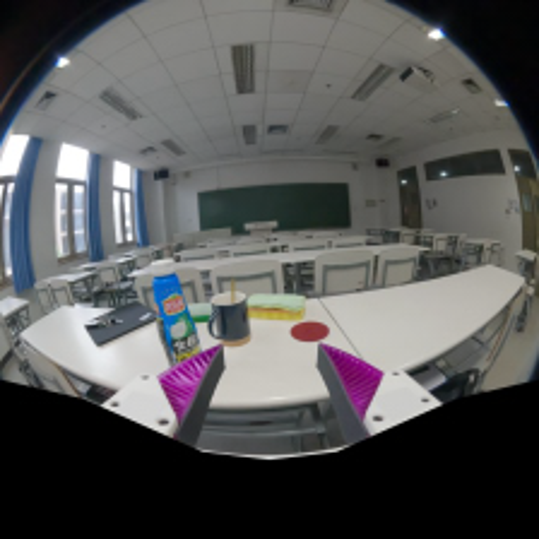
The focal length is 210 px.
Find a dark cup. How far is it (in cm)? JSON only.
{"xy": [232, 316], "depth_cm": 39.4}
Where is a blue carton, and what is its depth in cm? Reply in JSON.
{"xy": [172, 311], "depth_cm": 27.1}
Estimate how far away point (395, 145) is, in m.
4.41
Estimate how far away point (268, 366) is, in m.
0.34
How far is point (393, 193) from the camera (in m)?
6.20
